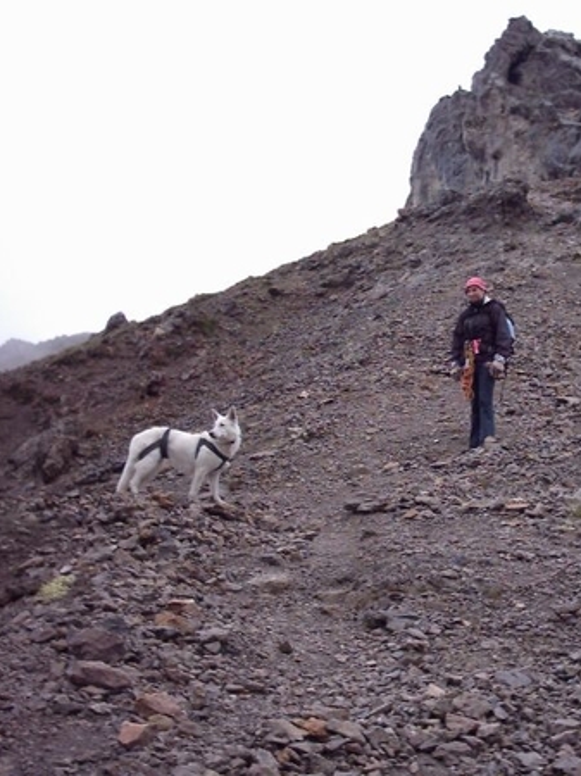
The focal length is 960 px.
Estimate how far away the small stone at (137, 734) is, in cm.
552.3
